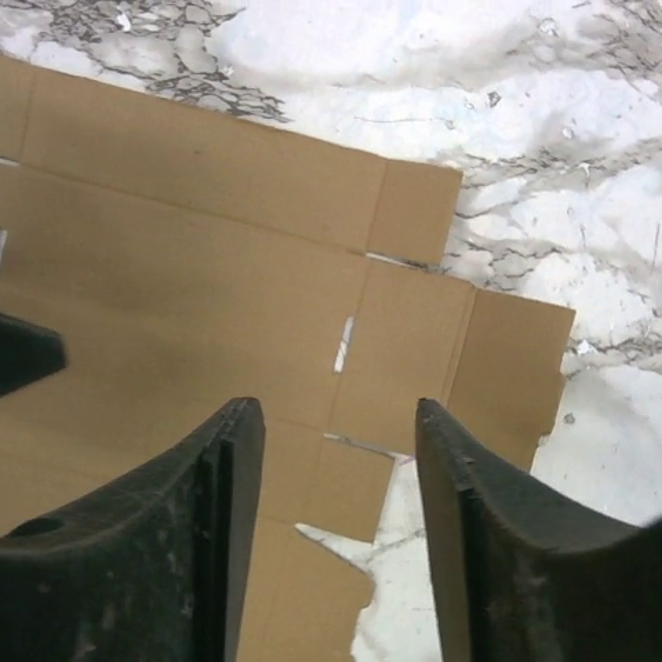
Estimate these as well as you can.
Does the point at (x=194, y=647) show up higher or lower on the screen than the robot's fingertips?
Lower

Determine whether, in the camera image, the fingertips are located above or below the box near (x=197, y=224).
Below

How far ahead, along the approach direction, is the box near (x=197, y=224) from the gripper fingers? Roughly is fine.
~0.15 m

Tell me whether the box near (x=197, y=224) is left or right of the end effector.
Left

